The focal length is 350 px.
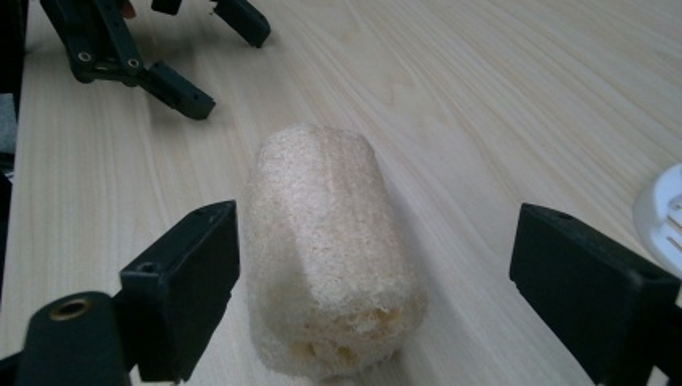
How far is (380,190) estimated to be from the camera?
13.8 centimetres

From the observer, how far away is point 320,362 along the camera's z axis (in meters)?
0.125

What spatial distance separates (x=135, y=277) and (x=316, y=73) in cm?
21.9

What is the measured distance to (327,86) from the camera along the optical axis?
0.245 m

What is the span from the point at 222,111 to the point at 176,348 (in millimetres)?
203

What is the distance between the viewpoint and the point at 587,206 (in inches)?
7.04

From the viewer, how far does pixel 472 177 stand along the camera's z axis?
19.4 cm

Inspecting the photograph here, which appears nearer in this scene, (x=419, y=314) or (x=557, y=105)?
(x=419, y=314)

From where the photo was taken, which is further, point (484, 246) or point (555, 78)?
point (555, 78)

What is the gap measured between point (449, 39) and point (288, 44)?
0.407ft

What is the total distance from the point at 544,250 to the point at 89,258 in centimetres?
21.3

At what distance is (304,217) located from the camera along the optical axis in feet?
0.393

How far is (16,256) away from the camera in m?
0.192

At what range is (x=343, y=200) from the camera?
12.4cm

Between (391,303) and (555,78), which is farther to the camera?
(555,78)

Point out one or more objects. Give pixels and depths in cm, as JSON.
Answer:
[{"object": "loofah", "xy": [330, 258], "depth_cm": 11.0}]

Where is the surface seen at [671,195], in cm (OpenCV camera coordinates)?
(15.4, 0.1, 16.2)

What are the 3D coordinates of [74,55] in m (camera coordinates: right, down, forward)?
(-0.142, -0.074, 0.186)
